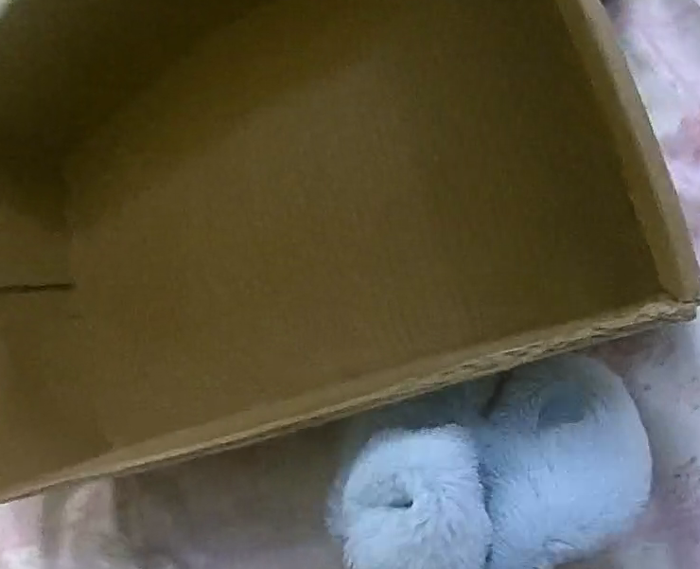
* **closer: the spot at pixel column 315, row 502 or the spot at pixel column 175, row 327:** the spot at pixel column 315, row 502
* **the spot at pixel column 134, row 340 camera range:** 0.273 metres
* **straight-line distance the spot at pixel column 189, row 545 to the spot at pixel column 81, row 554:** 0.085 metres
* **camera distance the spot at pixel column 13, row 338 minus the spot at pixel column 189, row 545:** 0.042 metres
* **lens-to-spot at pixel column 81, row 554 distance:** 0.252 metres
